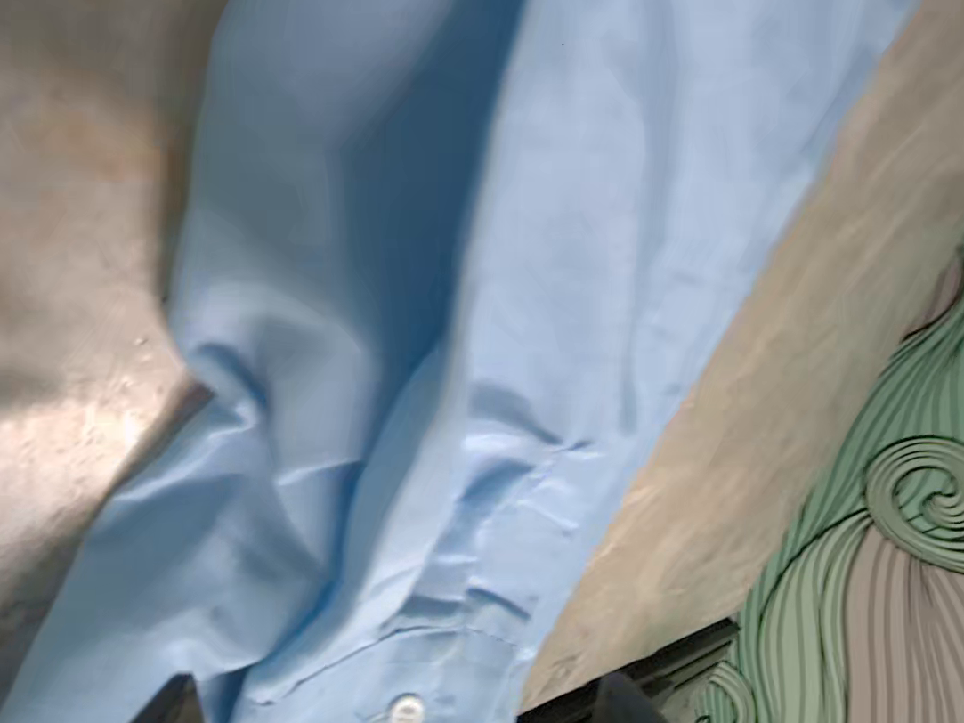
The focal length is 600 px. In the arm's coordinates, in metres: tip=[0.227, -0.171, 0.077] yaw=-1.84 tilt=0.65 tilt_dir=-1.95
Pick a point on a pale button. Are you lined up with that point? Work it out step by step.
Pale button: at (406, 714)
Going straight down, the gripper lands at: (232, 480)
Offset right in the picture ≈ 0.035 m
Offset up in the picture ≈ -0.094 m
Picture right, in the arm's axes = (cos(yaw), sin(yaw)) = (cos(-1.84), sin(-1.84)) = (-0.266, -0.964)
Picture up, in the arm's axes = (-sin(yaw), cos(yaw)) = (0.964, -0.266)
Move = offset right × picture right + offset up × picture up = 0.035 × (-0.266, -0.964) + (-0.094) × (0.964, -0.266) = (-0.100, -0.009) m
Goal = tip + move = (0.227, -0.171) + (-0.100, -0.009) = (0.127, -0.180) m
Distance to move = √((-0.100)² + (-0.009)²) = 0.100 m
Lined up (within 0.02 m)? 0.100 ≥ 0.02, so no
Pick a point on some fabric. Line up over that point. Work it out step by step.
Fabric: at (561, 142)
Going straight down, the gripper lands at: (232, 480)
Offset right in the picture ≈ 0.077 m
Offset up in the picture ≈ 0.062 m
Picture right, in the arm's axes = (cos(yaw), sin(yaw)) = (cos(-1.84), sin(-1.84)) = (-0.266, -0.964)
Picture up, in the arm's axes = (-sin(yaw), cos(yaw)) = (0.964, -0.266)
Move = offset right × picture right + offset up × picture up = 0.077 × (-0.266, -0.964) + 0.062 × (0.964, -0.266) = (0.039, -0.091) m
Goal = tip + move = (0.227, -0.171) + (0.039, -0.091) = (0.266, -0.262) m
Distance to move = √(0.039² + (-0.091)²) = 0.099 m
Lined up before moving (within 0.02 m)? 0.099 ≥ 0.02, so no
